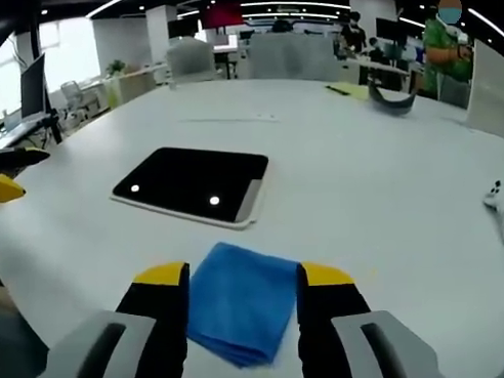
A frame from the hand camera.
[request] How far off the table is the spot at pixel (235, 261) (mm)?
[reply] It's 16 mm up.
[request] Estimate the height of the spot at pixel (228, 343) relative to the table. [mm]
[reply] It's 19 mm up.
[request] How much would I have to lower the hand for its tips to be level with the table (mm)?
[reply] I'd estimate 77 mm.
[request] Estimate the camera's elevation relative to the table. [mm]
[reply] It's 194 mm up.
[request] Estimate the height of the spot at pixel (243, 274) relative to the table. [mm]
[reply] It's 16 mm up.
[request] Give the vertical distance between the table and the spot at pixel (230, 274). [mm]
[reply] It's 16 mm up.
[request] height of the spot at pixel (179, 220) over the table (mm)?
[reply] It's 0 mm up.
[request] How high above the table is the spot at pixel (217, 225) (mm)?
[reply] It's 0 mm up.
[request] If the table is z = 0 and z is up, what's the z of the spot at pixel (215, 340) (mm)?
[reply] Its height is 18 mm.
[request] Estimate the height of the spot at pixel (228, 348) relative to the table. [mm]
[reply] Its height is 17 mm.
